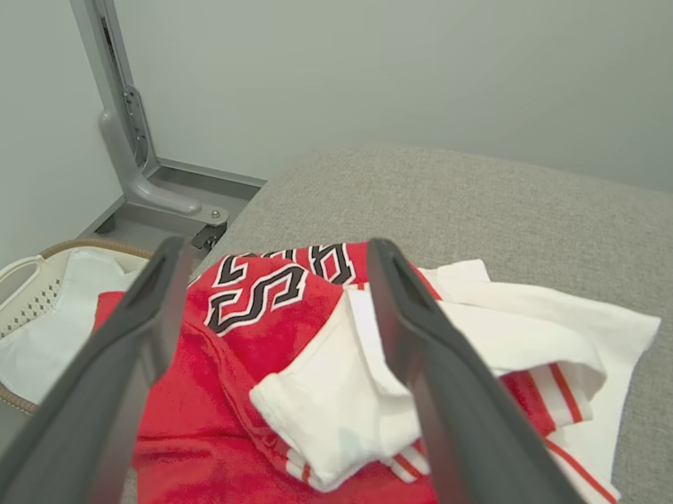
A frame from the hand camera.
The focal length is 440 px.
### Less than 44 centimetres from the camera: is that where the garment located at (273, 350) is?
yes

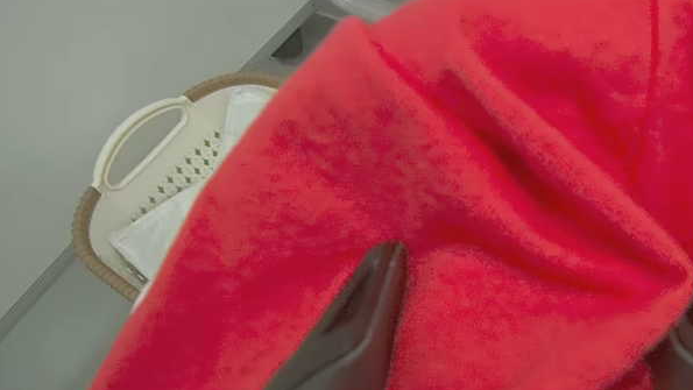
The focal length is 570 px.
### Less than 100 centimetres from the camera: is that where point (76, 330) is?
yes

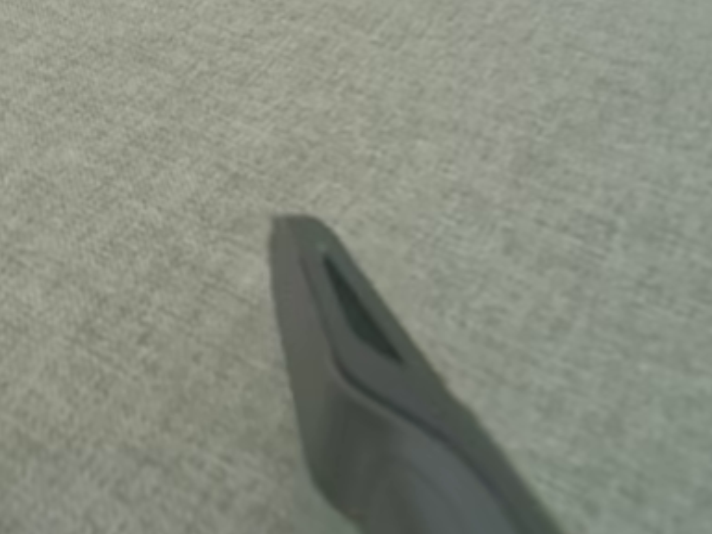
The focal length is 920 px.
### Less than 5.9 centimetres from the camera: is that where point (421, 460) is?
no

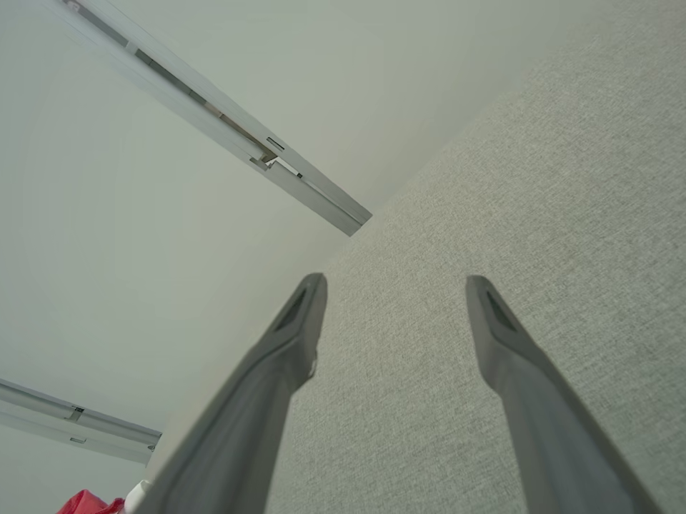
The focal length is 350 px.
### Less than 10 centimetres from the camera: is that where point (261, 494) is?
yes

